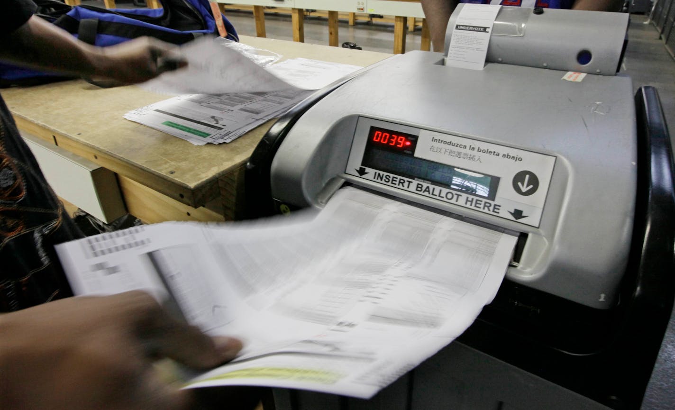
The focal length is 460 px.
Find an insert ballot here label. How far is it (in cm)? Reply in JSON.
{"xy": [474, 166], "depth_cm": 52.2}
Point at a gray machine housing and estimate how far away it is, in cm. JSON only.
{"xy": [506, 121], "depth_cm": 54.9}
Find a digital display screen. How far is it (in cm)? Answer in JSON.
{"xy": [421, 167], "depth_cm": 55.2}
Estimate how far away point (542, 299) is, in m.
0.469
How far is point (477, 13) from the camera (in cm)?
75.8
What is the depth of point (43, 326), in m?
0.320
